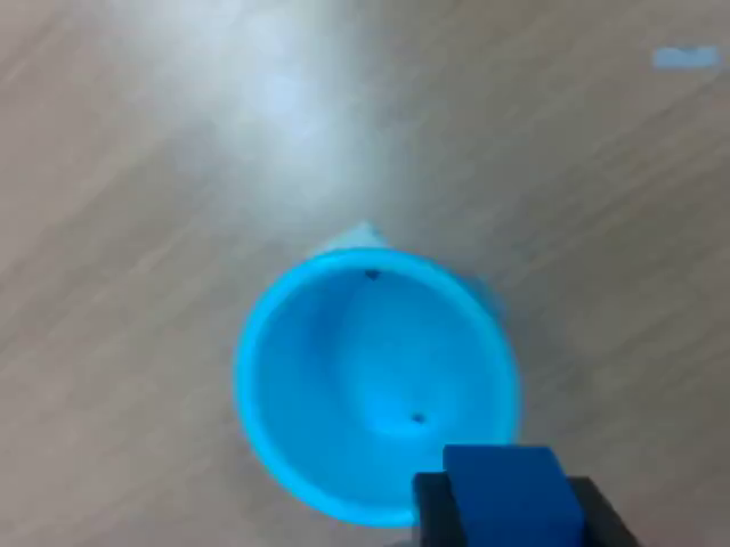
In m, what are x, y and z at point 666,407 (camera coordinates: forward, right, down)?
(0.297, 0.128, 0.056)

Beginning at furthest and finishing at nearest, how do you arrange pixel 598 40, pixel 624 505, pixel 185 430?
pixel 185 430, pixel 624 505, pixel 598 40

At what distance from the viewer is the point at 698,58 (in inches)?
10.93

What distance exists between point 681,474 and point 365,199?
0.179 metres

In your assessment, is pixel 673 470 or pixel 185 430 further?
pixel 185 430

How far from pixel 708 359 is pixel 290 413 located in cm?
17.3

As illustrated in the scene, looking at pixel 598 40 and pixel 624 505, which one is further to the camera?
pixel 624 505

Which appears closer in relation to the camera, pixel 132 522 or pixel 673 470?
pixel 673 470

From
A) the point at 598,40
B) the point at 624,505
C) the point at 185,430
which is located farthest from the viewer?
the point at 185,430

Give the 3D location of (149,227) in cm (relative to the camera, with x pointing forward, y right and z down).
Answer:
(33.2, -10.1, -2.3)

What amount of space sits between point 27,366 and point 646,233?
0.299 m

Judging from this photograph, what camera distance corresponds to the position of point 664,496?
30.1cm

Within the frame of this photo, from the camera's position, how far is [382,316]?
12.14 inches

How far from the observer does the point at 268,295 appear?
0.812 feet

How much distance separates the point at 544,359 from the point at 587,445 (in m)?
0.042

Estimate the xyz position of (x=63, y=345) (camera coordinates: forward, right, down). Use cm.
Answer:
(34.9, -14.9, 3.5)

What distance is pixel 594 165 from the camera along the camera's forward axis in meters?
0.290

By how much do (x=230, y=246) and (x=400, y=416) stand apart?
11.1 cm

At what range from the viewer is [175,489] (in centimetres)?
34.7

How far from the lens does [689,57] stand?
27.8cm

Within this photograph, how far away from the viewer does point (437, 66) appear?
0.974 ft

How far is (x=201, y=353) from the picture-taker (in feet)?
1.100

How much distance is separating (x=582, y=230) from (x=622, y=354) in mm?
56
